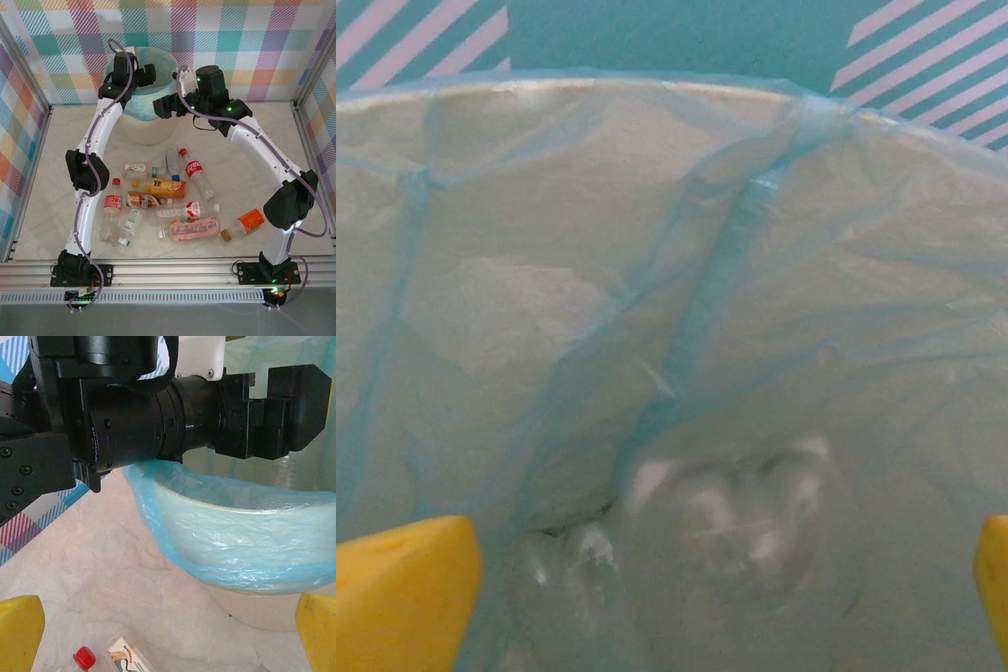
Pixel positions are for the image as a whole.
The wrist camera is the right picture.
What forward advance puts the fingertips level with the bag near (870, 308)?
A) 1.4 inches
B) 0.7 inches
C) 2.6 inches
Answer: C
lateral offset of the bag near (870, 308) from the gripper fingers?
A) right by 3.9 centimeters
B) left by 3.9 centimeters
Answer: A
